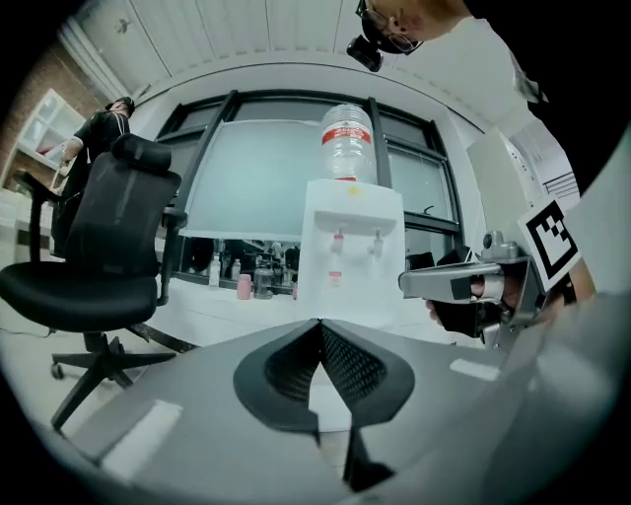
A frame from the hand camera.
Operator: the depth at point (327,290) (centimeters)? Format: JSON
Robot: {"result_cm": 39.1}
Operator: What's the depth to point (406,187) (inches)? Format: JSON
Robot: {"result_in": 46.7}
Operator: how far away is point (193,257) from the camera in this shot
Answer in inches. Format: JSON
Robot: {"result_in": 39.8}
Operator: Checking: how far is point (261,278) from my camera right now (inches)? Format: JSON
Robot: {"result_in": 31.8}
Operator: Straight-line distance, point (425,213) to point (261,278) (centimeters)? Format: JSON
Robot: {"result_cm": 140.4}
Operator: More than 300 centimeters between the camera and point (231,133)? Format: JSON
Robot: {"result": false}
